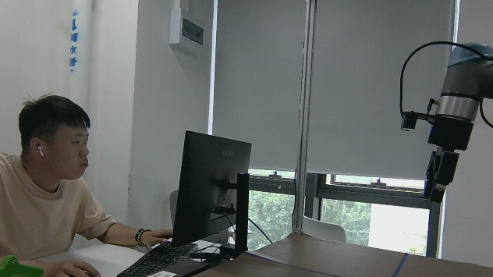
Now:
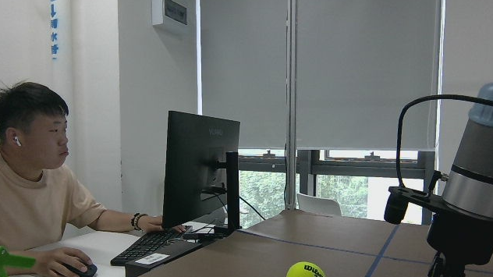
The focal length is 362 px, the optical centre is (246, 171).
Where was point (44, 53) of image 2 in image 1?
[62, 65]
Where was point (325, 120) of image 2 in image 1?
[333, 145]
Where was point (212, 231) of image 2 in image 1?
[218, 251]
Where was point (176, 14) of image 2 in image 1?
[193, 34]
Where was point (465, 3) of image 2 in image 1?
[476, 39]
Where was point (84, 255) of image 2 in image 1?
[93, 269]
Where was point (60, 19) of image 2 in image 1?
[80, 33]
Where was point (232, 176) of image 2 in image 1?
[242, 198]
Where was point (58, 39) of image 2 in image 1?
[77, 52]
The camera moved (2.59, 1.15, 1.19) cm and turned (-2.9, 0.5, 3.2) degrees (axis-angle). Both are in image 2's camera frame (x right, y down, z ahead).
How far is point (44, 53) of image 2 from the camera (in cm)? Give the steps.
In image 1: (62, 65)
Lens distortion: small
Without the rotation = (62, 65) rotated by (2.9, -0.5, -3.2) degrees = (49, 55)
Shift in x = 49 - 44 = 5 px, too small to triangulate
Depth ≈ 241.6 cm
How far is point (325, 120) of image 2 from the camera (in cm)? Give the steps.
In image 1: (333, 145)
Lens distortion: small
Without the rotation = (333, 145) rotated by (2.9, -0.5, -3.2) degrees = (328, 122)
Shift in x = 328 - 325 = 3 px, too small to triangulate
Depth ≈ 255.8 cm
